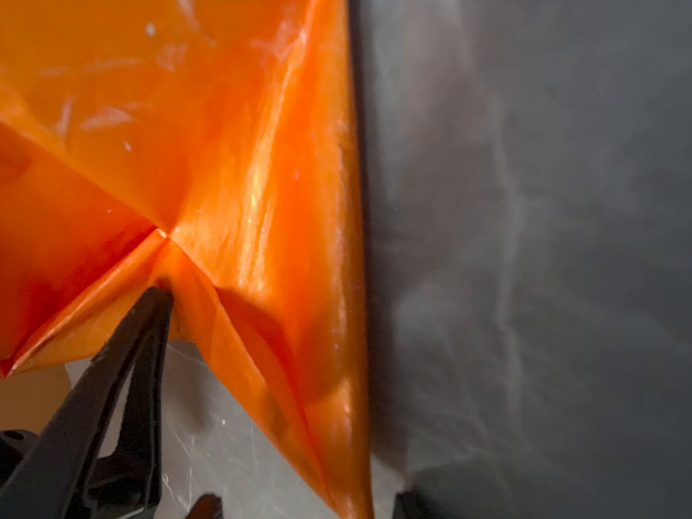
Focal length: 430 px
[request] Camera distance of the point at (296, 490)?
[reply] 0.134 m
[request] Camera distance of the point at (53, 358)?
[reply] 0.145 m
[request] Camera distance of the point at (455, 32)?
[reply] 0.066 m
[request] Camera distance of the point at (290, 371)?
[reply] 0.101 m
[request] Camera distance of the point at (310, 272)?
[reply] 0.091 m
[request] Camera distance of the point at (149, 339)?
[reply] 0.151 m
